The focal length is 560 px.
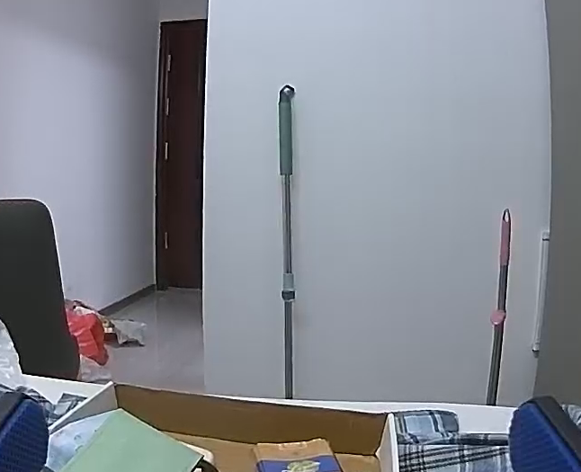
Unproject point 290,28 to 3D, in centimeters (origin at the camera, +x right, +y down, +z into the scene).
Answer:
(0.1, -57.1, 144.8)

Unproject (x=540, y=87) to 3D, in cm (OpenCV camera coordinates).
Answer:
(67.8, -40.0, 134.9)

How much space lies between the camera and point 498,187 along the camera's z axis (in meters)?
1.395

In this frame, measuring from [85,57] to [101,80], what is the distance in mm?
258

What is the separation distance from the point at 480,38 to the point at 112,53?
2801 mm

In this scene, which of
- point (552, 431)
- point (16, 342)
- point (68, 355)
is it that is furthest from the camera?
point (68, 355)

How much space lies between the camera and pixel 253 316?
60.03 inches

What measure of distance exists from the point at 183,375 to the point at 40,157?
1.381 meters

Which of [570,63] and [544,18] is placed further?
[544,18]

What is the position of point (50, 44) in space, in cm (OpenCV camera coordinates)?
(-131.6, -106.2, 272.1)

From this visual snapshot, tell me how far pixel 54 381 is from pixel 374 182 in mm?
1057

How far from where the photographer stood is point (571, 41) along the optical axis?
1.119m

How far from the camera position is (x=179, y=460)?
1.091ft

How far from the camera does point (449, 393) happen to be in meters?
1.457

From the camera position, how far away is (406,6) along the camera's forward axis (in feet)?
4.564

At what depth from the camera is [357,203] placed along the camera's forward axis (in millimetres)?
1458

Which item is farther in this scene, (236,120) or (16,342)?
(236,120)

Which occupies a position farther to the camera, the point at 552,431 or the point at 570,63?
the point at 570,63

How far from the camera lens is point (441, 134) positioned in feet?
4.618

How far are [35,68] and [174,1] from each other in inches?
75.57

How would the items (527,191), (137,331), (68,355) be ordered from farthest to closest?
(137,331), (527,191), (68,355)

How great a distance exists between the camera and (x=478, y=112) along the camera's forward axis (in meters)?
1.386

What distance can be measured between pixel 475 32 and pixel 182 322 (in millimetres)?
2710
